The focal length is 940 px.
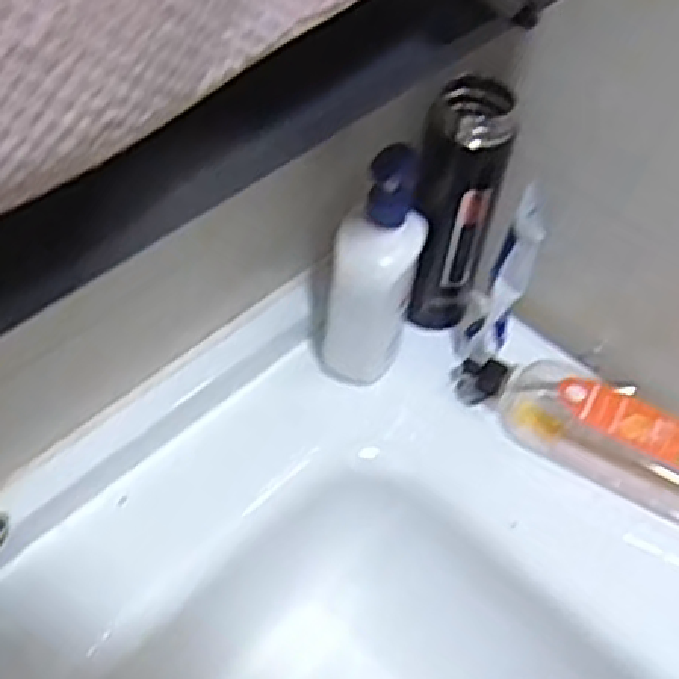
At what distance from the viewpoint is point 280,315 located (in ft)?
2.401

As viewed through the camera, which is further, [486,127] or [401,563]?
[401,563]

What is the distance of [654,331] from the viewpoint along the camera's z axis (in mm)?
730

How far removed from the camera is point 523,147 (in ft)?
2.296

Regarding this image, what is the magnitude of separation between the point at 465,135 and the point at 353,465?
25.5cm

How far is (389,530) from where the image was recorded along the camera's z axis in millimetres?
717

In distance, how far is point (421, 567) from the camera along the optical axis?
713 millimetres

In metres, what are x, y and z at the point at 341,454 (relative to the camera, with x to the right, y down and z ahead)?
(0.001, 0.086, 0.708)

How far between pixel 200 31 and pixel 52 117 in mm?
49

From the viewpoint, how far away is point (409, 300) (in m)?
0.742

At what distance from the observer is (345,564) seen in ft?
2.373

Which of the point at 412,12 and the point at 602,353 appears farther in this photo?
the point at 602,353

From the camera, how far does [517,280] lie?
692 millimetres

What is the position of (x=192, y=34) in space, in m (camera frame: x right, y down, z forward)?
(-0.039, -0.080, 0.243)

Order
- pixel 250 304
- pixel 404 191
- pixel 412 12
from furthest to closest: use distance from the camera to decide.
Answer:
pixel 250 304 → pixel 404 191 → pixel 412 12

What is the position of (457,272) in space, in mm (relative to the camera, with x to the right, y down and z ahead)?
(94, -53, 749)

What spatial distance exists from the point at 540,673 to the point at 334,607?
0.510 feet

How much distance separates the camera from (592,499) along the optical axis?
71.1cm

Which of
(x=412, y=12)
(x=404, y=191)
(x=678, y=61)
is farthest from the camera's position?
(x=404, y=191)

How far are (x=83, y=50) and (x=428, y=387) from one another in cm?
56.8

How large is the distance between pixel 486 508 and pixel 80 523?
0.288 meters

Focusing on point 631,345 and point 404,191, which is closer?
point 404,191

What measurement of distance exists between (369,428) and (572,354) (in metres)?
0.195
